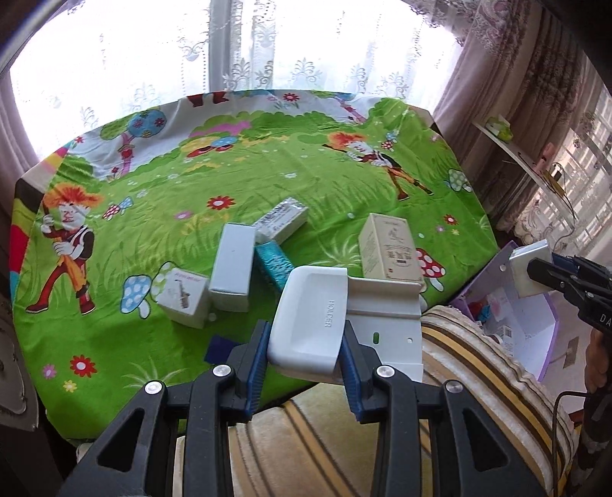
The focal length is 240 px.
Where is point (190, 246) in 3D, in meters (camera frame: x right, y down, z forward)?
(-0.140, -0.023, 0.272)

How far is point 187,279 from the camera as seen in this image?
0.20m

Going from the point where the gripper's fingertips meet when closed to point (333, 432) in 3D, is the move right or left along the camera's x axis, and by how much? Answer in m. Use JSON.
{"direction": "right", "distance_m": 0.023}

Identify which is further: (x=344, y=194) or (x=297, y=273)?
(x=344, y=194)

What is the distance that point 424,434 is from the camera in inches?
4.47

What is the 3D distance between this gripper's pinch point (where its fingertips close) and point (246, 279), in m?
0.10

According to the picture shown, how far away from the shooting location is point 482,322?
1.189ft

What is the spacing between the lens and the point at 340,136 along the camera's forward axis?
0.50 metres

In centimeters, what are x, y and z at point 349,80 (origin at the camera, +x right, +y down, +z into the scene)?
(15.7, -61.6, 60.2)

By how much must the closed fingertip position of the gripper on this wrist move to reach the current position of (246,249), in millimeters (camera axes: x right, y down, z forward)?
(-55, -50, 101)

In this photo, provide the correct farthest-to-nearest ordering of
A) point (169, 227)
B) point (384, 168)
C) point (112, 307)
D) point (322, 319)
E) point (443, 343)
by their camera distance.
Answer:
point (384, 168) → point (169, 227) → point (112, 307) → point (443, 343) → point (322, 319)

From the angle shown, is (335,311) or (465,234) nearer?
(335,311)

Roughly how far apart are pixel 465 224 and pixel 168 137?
667 mm

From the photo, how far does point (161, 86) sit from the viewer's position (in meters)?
0.42

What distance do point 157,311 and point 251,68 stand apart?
2.083 ft

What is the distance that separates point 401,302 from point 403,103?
23.12 inches

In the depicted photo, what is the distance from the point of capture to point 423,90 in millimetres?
704

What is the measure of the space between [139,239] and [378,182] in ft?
1.33

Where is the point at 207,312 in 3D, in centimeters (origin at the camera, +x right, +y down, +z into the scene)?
(-9.6, 4.9, 22.2)

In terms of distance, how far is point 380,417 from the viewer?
64mm

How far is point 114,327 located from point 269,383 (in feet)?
0.61

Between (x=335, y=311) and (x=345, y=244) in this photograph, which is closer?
(x=335, y=311)

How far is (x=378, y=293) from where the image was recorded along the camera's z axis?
134 millimetres

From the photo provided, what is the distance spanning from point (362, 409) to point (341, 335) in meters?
0.04

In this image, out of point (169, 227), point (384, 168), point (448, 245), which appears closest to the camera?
point (169, 227)

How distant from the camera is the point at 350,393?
0.08m

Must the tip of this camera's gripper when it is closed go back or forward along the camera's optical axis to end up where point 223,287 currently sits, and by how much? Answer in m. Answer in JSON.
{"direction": "forward", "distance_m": 0.073}
